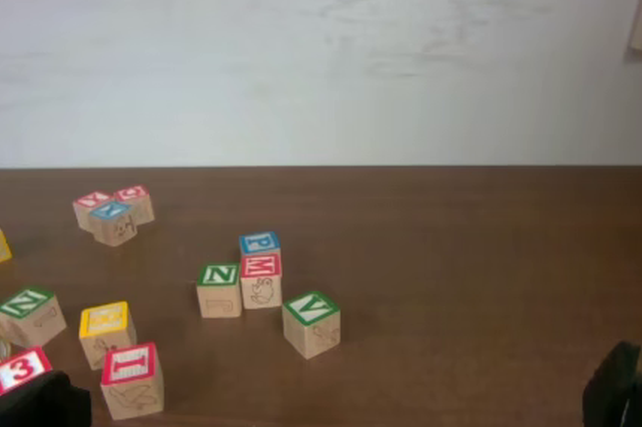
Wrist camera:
[request] gap between jaw tips and the yellow-faced cube near [109, 335]? No need to be exact.
[reply] 10 inches.
